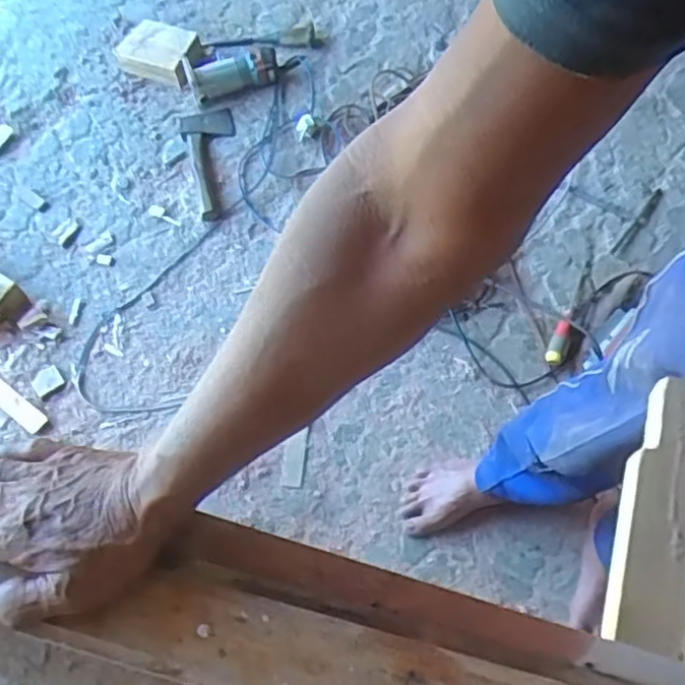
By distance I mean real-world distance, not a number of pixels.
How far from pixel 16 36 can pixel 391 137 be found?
5.390ft

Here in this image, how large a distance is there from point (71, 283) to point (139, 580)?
108.0cm

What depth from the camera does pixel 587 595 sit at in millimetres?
1081

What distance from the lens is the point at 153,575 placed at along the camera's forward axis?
0.423 metres

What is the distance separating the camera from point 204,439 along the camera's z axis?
1.239 feet

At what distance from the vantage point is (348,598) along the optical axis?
435 mm

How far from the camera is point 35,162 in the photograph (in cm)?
152.8

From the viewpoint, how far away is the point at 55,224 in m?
1.449

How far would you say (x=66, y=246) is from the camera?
143.1 centimetres

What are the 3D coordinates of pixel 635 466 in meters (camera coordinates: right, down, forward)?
(0.211, 0.089, 0.507)

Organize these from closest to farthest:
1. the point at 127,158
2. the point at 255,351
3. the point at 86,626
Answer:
the point at 255,351 → the point at 86,626 → the point at 127,158

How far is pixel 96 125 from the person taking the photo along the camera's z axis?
154.5 centimetres

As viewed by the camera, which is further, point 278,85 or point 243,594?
point 278,85

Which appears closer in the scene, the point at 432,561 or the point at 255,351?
the point at 255,351

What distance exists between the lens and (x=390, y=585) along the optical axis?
0.437 meters

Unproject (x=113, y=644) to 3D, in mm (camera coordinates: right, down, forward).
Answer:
(-133, 176, 411)

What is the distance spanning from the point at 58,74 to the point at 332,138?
650 millimetres

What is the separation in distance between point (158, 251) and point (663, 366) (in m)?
1.093

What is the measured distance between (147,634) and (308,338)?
0.693 ft

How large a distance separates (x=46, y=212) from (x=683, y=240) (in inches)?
50.56

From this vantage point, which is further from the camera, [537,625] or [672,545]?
[672,545]

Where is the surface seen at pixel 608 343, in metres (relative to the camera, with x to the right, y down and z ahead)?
(0.451, 0.001, 1.197)

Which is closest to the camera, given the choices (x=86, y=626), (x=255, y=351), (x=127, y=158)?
(x=255, y=351)
